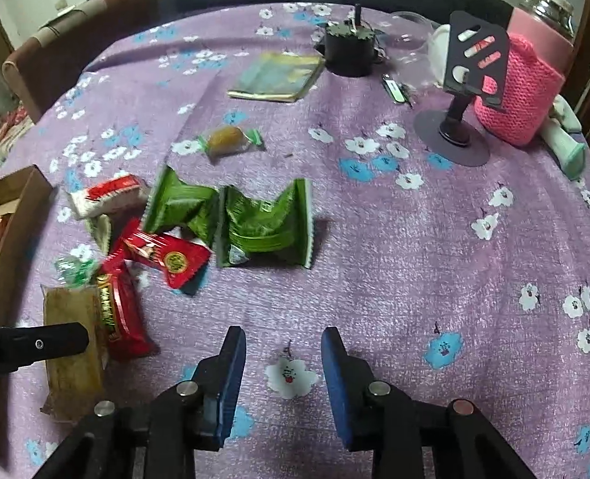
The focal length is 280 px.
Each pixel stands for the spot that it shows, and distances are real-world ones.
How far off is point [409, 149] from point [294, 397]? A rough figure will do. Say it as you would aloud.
Twenty centimetres.

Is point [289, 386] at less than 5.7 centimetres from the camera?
No.

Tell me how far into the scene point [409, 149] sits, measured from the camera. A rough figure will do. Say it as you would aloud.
Twenty-two centimetres.

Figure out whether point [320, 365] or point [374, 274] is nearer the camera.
Point [320, 365].

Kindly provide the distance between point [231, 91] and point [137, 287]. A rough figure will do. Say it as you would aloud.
Twenty-two centimetres.

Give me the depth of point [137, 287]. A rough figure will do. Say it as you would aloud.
Seventeen centimetres.

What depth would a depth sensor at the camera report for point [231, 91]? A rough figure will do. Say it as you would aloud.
Twenty-seven centimetres.

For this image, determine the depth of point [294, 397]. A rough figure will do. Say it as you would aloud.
Thirteen centimetres.

